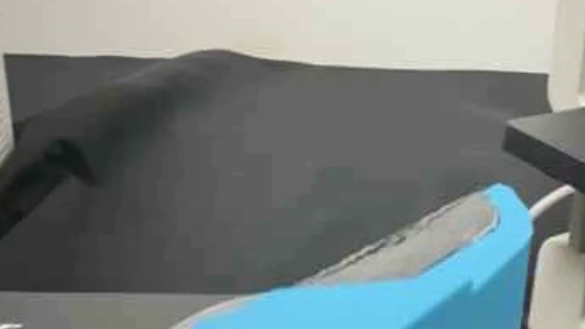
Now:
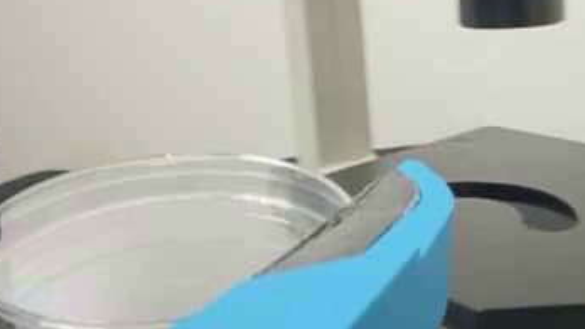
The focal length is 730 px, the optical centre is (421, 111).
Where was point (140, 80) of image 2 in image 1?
out of view
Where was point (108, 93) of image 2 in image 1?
out of view
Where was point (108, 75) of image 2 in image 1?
out of view
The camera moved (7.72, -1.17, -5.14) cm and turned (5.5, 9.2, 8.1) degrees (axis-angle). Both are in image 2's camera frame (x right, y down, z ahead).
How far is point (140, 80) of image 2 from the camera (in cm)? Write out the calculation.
Same point in image 1: out of view, so can't triangulate
Estimated depth ≈ 110.1 cm
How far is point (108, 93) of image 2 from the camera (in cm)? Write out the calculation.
Same point in image 1: out of view, so can't triangulate
Estimated depth ≈ 110.7 cm
